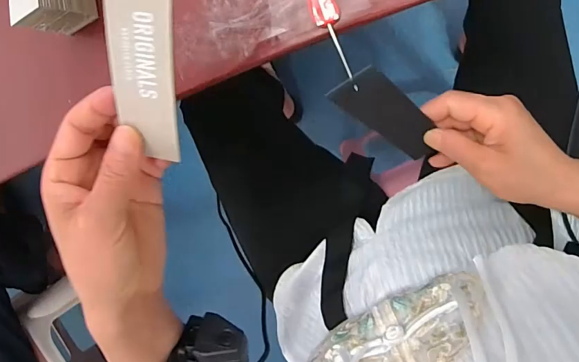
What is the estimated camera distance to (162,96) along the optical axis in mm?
187

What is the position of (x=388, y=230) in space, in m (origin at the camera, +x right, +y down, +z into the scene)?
(0.087, 0.046, 0.375)

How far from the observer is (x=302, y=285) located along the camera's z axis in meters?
0.434

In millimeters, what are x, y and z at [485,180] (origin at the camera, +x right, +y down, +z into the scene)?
(128, 3, 260)

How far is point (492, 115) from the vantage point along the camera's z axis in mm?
248

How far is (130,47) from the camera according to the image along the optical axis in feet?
0.557

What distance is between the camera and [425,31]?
2.749ft

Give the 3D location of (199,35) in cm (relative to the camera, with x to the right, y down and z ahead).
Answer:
(-5.8, -8.5, 24.5)

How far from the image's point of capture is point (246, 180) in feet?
1.659

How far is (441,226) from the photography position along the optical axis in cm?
34.8

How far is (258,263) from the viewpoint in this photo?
0.491 m

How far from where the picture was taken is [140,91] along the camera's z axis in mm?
186
